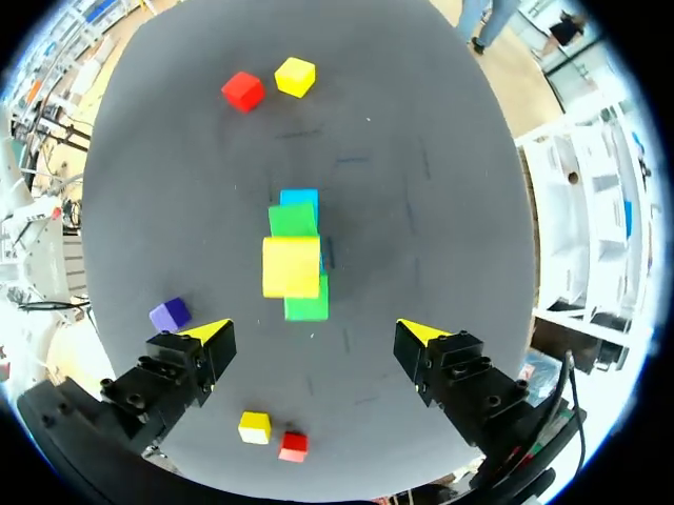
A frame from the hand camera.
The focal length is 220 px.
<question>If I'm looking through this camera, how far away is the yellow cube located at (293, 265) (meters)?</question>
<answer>0.115 meters</answer>
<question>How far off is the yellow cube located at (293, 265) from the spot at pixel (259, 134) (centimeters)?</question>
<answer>15.8 centimeters</answer>
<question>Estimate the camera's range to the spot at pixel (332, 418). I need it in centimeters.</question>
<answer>20.7 centimeters</answer>
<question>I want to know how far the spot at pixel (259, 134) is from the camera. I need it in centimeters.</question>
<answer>19.9 centimeters</answer>
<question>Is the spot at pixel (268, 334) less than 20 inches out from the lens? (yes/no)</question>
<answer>Yes</answer>
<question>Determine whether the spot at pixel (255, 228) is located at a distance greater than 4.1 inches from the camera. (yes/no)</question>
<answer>Yes</answer>
